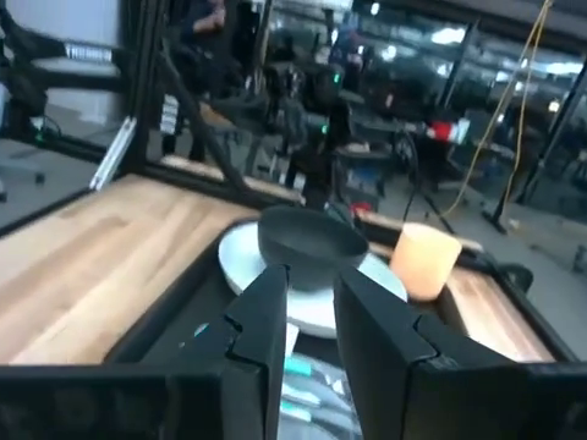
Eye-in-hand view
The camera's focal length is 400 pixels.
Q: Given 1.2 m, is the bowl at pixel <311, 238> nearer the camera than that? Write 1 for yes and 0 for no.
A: 1
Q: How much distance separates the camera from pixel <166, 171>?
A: 0.790 m
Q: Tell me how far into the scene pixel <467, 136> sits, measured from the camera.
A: 4.274 m
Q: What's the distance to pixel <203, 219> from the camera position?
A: 0.664 m
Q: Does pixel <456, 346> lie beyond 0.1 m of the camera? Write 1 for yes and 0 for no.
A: 0
